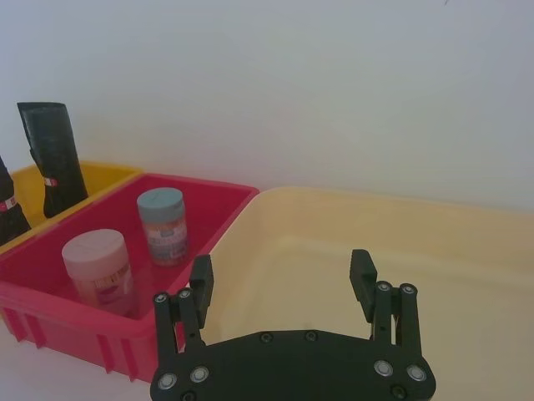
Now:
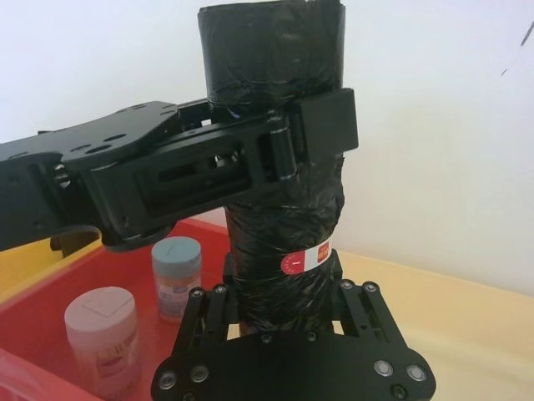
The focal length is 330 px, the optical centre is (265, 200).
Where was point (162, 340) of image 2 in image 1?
[156, 280]
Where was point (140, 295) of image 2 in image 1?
[133, 247]
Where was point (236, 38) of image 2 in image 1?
moved
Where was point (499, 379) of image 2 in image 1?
[459, 284]
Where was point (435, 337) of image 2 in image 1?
[405, 257]
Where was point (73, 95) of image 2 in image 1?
[46, 69]
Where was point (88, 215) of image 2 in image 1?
moved
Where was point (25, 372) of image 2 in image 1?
[32, 297]
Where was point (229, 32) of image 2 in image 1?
moved
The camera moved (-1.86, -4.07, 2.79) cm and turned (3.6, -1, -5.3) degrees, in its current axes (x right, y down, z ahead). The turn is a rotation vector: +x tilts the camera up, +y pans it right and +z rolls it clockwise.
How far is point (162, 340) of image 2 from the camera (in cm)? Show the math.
Same point in image 1: (156, 280)
Lens distortion: small
Corrected for the turn = (156, 280) rotated by (-3.6, 1, 5.3) degrees = (153, 291)
Shift in y = 291 - 340 = -49 px
Pixels from centre = 291 - 200 = 91 px
Depth = (focal length * move down - pixels from centre * move ahead) / shift = (330 * (-4.07) - 91 * 2.79) / (-49) = (-1343.1 - 253.89) / (-49) = -1596.99 / (-49) = 32.6 cm
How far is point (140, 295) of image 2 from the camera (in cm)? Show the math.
Same point in image 1: (133, 247)
Lens distortion: small
Corrected for the turn = (133, 247) rotated by (-3.6, 1, 5.3) degrees = (134, 256)
Shift in y = 256 - 295 = -39 px
Pixels from centre = 256 - 200 = 56 px
Depth = (focal length * move down - pixels from centre * move ahead) / shift = (330 * (-4.07) - 56 * 2.79) / (-39) = (-1343.1 - 156.24) / (-39) = -1499.34 / (-39) = 38.4 cm
